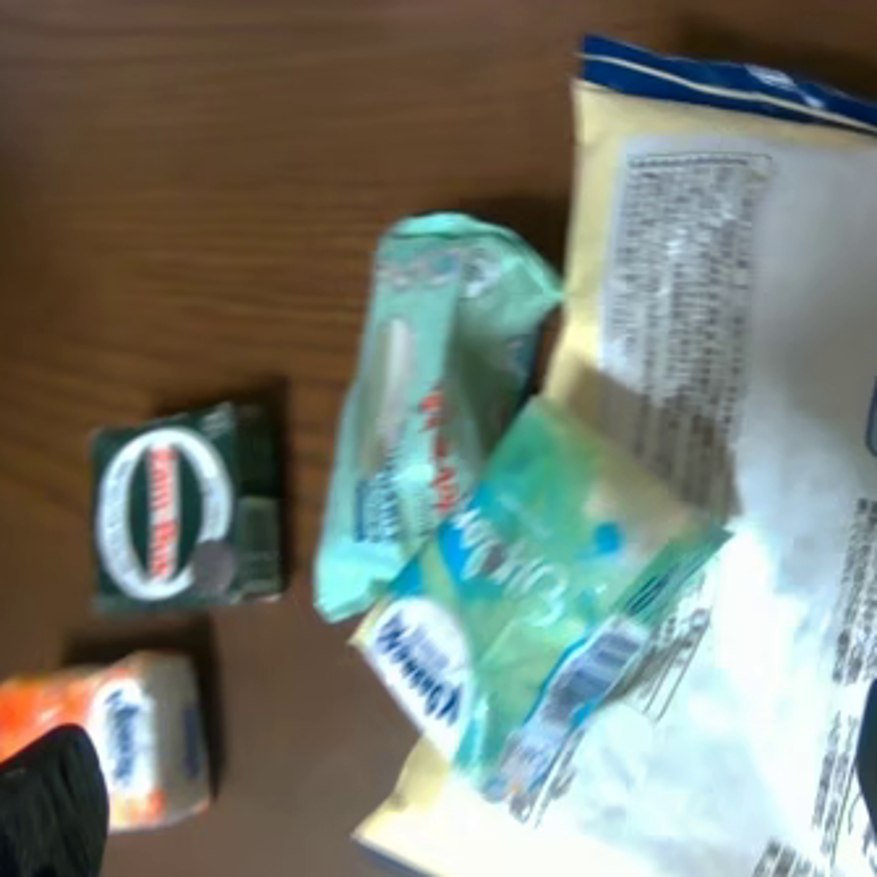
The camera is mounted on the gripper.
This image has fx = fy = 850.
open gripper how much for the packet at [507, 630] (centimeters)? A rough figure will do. The packet at [507, 630]: about 5 cm.
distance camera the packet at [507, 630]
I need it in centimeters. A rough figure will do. The depth is 17 cm.
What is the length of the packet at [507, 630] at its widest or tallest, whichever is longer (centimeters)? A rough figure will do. Roughly 7 cm.
